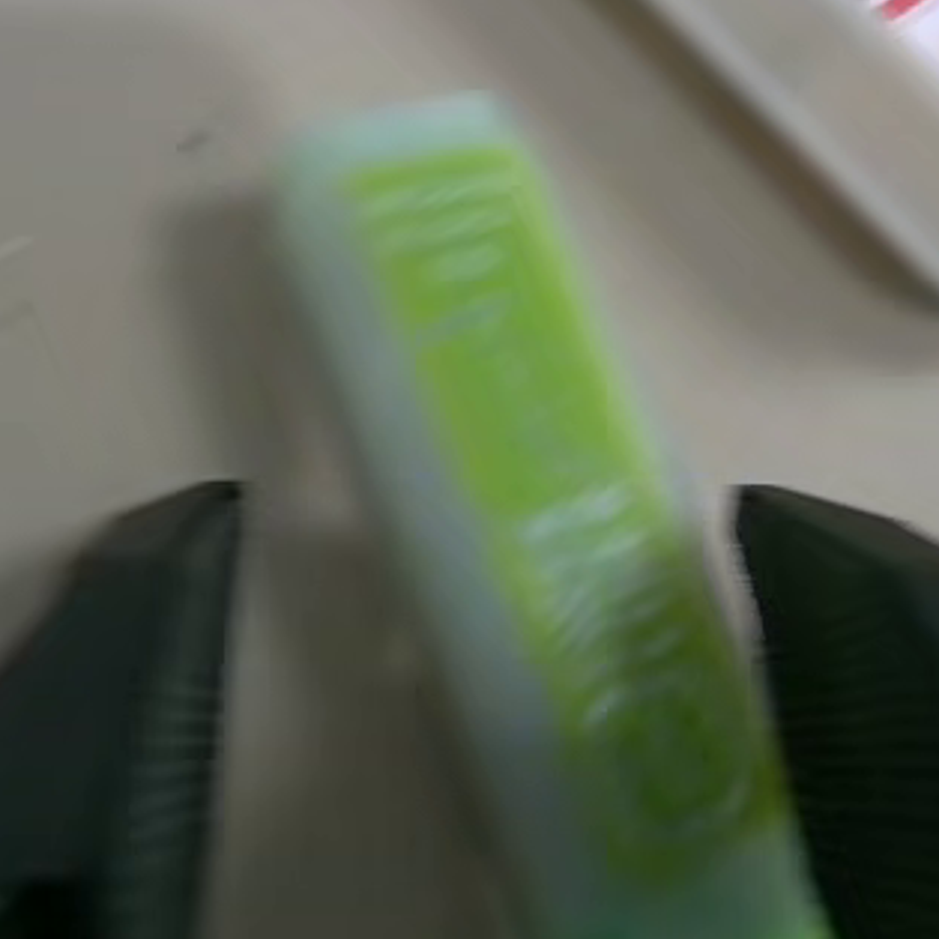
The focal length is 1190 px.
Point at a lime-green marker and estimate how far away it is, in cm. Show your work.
Location: (560, 602)
Edge pixels: (450, 693), (715, 598)
Apparent size = sqrt((715 - 450)^2 + (693 - 598)^2) = 282 px
Physical size ≈ 2.3 cm
Distance = focal length * physical size / apparent size = 1190 * 2.3 / 282 = 9.7 cm
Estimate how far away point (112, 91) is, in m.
0.120
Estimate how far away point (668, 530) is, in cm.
9.7
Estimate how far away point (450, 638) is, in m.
0.093
